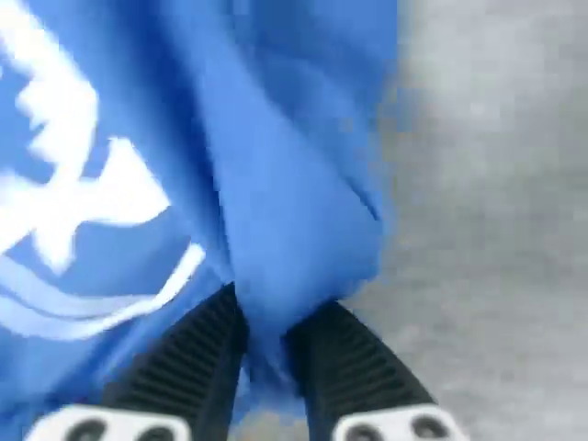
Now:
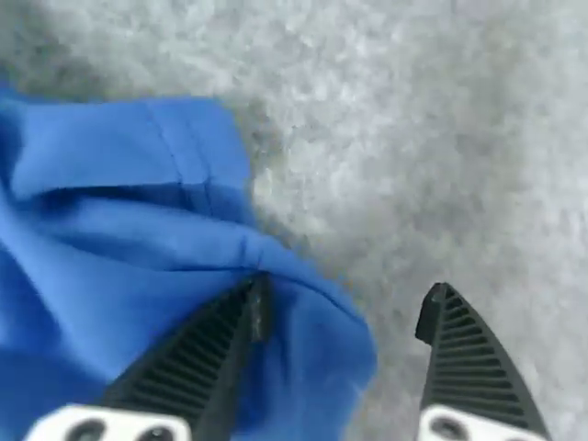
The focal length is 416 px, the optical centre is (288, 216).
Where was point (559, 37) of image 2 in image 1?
out of view
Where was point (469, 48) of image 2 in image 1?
out of view
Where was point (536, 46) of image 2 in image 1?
out of view
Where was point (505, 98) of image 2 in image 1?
out of view
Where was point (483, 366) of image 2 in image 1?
on the gripper
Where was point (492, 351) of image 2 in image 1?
on the gripper
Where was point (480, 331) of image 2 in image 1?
on the gripper
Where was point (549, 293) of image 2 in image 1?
out of view
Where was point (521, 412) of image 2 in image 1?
on the gripper
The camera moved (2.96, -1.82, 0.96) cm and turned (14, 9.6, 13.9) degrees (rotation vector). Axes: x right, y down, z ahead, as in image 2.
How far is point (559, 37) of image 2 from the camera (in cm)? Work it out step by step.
Same point in image 1: out of view, so can't triangulate
Depth ≈ 13.9 cm
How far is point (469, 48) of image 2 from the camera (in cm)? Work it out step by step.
Same point in image 1: out of view, so can't triangulate
Depth ≈ 13.3 cm
